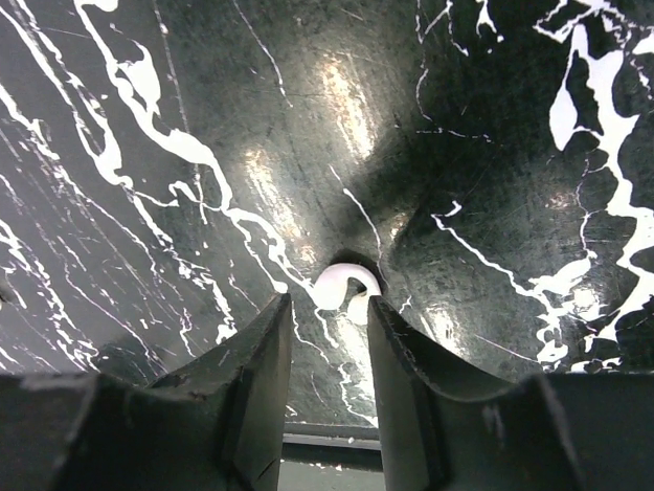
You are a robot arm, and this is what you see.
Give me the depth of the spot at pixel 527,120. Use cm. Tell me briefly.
Seen from the camera, the spot at pixel 527,120 lies at a depth of 11.2 cm.
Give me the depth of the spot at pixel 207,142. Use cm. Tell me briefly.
Seen from the camera, the spot at pixel 207,142 lies at a depth of 15.5 cm.
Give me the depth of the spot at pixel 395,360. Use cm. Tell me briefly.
Seen from the camera, the spot at pixel 395,360 lies at a depth of 8.7 cm.
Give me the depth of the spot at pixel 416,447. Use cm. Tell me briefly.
Seen from the camera, the spot at pixel 416,447 lies at a depth of 6.3 cm.
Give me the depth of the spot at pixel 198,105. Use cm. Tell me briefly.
Seen from the camera, the spot at pixel 198,105 lies at a depth of 14.7 cm.
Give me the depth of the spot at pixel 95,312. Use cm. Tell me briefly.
Seen from the camera, the spot at pixel 95,312 lies at a depth of 26.3 cm.
